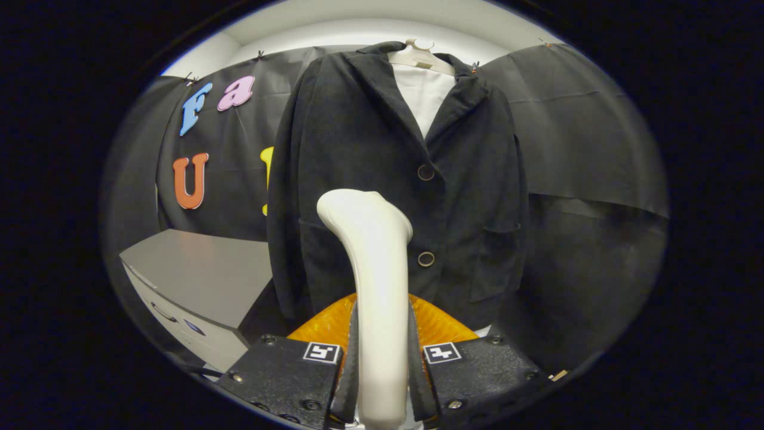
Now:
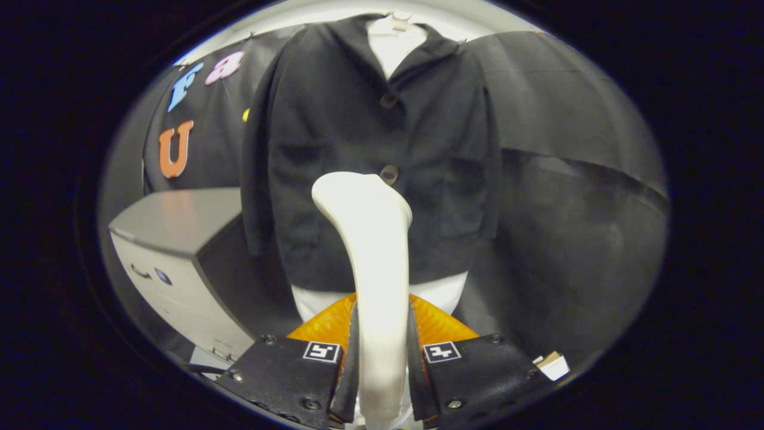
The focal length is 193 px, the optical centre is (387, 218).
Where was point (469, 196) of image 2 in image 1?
[500, 263]
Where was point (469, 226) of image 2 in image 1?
[497, 288]
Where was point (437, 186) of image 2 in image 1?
[471, 261]
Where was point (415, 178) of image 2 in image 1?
[451, 256]
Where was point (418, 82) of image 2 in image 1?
[454, 146]
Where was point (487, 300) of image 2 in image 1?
[509, 336]
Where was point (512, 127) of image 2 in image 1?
[535, 169]
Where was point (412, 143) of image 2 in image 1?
[449, 220]
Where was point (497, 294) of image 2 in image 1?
[518, 330]
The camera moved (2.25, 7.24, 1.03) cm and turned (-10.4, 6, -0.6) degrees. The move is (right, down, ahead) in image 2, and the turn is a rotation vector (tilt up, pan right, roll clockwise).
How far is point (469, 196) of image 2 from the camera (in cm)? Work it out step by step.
In image 1: (500, 263)
Lens distortion: too large to triangulate
Depth by eye ≈ 27.3 cm
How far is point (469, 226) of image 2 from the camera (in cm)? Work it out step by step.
In image 1: (497, 288)
Lens distortion: too large to triangulate
Depth by eye ≈ 29.1 cm
